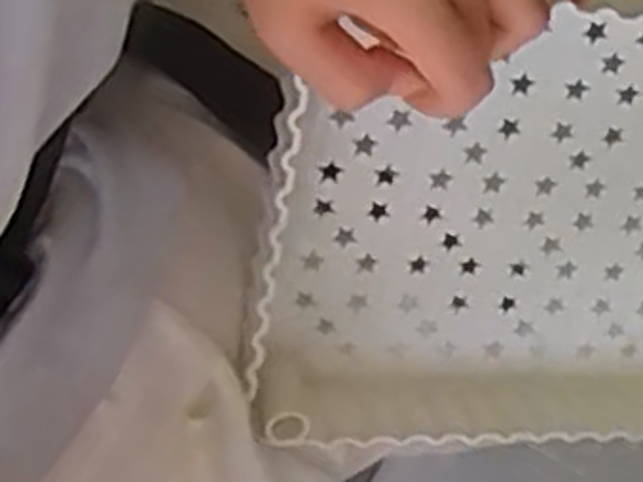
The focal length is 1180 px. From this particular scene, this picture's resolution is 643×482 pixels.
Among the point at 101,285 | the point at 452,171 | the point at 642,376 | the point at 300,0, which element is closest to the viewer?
the point at 300,0

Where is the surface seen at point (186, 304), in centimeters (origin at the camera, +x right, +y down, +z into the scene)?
(-4.5, 2.1, 41.1)

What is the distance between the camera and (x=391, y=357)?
488mm

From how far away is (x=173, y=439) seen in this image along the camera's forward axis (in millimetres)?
414

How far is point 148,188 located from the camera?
1.324 ft

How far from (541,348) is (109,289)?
19.6cm

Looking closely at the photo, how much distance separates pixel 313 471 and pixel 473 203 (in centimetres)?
12.8

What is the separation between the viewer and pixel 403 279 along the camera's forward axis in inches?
18.39

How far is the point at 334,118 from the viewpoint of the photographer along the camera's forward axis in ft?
1.381

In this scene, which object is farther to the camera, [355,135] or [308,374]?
[308,374]

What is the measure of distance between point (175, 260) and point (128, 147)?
0.136ft

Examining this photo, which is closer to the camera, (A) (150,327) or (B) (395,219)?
(A) (150,327)

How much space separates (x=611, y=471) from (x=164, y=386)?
0.757 meters

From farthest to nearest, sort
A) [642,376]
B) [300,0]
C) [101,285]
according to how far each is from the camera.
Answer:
[642,376]
[101,285]
[300,0]

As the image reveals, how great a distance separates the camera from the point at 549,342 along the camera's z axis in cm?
49.9

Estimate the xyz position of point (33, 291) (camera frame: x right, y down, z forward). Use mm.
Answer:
(-90, 16, 389)

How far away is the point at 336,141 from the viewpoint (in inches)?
16.78

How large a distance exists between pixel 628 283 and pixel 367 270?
0.115m

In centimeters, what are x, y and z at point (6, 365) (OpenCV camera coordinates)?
(-9.8, 3.9, 38.8)

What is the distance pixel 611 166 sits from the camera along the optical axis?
451 mm

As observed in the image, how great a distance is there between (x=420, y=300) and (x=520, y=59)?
0.110m

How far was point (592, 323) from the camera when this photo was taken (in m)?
0.498

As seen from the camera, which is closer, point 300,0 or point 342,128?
point 300,0
